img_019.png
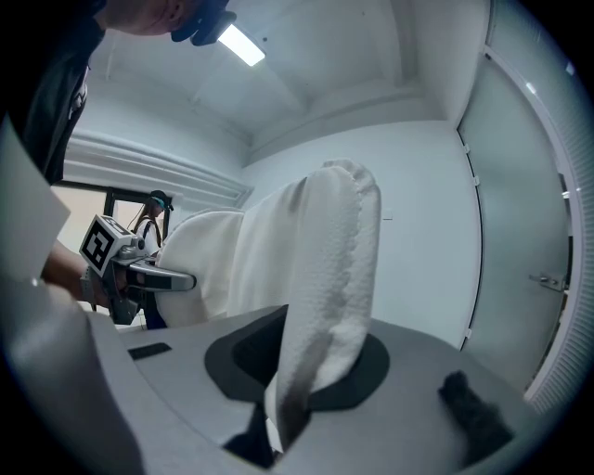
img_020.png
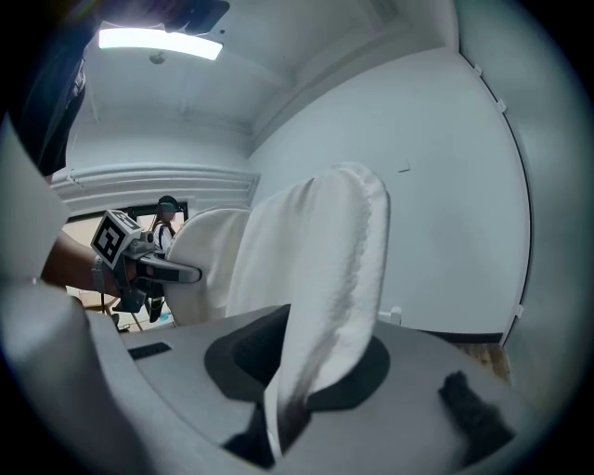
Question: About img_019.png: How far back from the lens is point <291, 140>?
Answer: 2.13 m

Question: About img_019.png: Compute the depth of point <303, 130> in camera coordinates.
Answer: 2.02 m

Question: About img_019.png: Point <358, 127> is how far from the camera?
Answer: 1.60 m

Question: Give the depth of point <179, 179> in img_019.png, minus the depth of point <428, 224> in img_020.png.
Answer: 0.77 m

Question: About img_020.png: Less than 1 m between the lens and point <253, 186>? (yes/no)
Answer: no

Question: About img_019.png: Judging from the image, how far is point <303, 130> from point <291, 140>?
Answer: 0.28 m

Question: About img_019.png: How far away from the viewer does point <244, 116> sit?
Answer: 2.05 m

